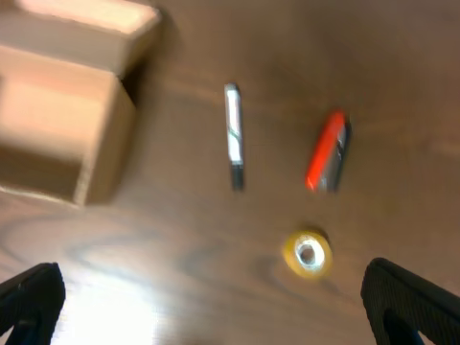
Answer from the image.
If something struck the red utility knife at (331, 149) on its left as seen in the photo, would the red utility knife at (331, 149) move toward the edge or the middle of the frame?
The edge
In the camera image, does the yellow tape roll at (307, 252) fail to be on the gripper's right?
No
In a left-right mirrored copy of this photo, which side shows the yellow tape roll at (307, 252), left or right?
Left
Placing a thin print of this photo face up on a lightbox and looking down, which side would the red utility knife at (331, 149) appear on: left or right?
Right
